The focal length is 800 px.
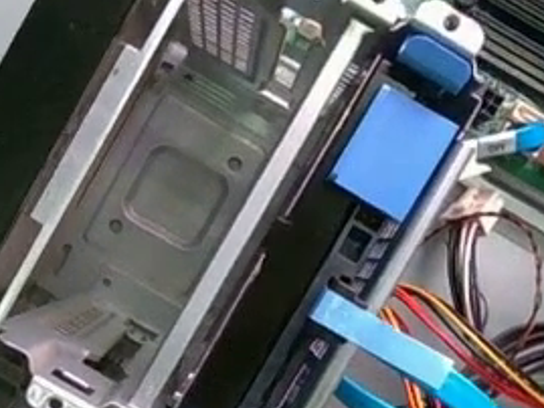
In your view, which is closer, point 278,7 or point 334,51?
point 334,51

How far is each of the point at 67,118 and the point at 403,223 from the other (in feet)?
0.28

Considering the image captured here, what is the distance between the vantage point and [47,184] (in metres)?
0.18

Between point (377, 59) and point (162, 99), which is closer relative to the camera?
point (377, 59)

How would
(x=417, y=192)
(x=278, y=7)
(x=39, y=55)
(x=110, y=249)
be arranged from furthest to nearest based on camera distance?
(x=110, y=249) > (x=278, y=7) > (x=417, y=192) > (x=39, y=55)

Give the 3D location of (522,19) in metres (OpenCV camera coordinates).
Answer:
(0.098, -0.072, 0.333)

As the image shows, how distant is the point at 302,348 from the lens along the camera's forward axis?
0.629 feet

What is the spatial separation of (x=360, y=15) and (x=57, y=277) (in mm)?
193

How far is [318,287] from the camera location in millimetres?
192

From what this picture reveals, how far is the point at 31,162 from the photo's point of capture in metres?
0.17

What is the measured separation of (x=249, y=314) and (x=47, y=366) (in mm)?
53

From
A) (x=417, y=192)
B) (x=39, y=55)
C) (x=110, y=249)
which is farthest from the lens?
(x=110, y=249)

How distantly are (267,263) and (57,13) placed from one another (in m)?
0.07

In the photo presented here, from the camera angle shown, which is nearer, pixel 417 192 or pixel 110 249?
pixel 417 192

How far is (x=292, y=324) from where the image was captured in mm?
192

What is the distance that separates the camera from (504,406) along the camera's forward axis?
0.34 meters

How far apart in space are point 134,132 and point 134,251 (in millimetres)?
50

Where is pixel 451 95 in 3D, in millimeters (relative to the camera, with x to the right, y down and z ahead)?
(42, -25, 198)

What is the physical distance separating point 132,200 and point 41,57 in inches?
6.70

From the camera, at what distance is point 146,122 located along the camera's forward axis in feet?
1.12

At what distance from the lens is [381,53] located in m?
0.20

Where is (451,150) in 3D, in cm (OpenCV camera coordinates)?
(4.4, -1.3, 20.3)

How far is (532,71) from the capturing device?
0.33m
